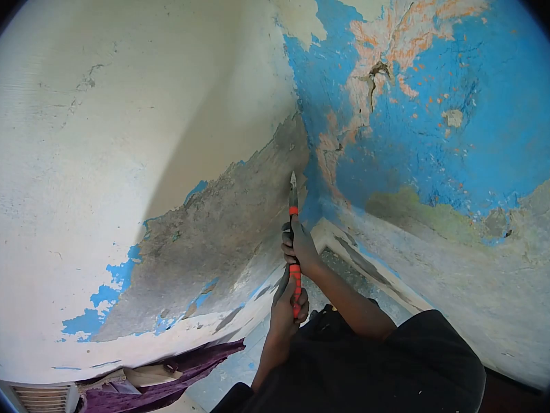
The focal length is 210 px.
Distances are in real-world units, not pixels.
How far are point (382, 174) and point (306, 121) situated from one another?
17.9 centimetres

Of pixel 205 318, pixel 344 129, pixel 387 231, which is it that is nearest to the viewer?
pixel 344 129

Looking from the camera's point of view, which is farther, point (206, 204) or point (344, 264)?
point (344, 264)

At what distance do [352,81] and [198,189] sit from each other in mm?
261

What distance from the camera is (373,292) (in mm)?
1659

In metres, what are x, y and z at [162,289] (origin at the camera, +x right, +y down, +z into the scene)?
(-0.224, 0.163, 0.353)

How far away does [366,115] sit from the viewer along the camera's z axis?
0.26 meters

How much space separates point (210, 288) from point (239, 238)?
178 millimetres

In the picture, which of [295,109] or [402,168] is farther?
[295,109]

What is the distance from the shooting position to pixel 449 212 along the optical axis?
0.26m

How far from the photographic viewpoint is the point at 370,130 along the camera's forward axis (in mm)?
280

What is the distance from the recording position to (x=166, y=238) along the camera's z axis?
0.29 metres

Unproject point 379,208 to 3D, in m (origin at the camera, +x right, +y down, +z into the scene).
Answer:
(0.257, 0.003, 0.475)

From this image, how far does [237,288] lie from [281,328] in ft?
1.22

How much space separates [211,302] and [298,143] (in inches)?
20.58

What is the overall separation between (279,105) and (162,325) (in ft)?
1.87

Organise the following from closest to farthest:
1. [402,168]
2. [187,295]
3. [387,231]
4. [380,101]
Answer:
1. [380,101]
2. [402,168]
3. [187,295]
4. [387,231]

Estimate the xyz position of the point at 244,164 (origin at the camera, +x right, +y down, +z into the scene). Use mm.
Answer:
(-51, -70, 346)

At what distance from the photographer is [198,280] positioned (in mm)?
449

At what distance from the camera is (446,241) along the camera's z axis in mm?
326

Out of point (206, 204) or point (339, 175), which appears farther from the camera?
point (339, 175)

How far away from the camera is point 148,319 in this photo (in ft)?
1.19

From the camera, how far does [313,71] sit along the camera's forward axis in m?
0.26
